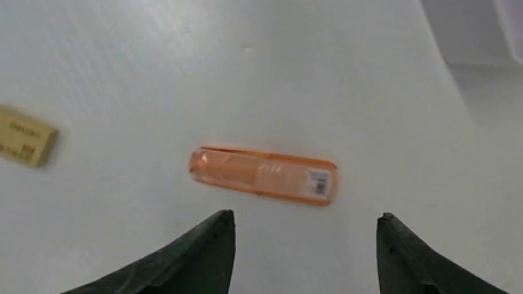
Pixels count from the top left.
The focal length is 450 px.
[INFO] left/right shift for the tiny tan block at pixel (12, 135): Left by 15.0 centimetres
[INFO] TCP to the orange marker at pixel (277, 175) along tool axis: 7.9 centimetres
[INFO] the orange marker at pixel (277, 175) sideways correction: Left by 2.0 centimetres
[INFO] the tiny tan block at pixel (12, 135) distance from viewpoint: 22.3 centimetres
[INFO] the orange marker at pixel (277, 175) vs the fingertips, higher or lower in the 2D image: Higher
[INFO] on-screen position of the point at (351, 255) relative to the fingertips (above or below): Below
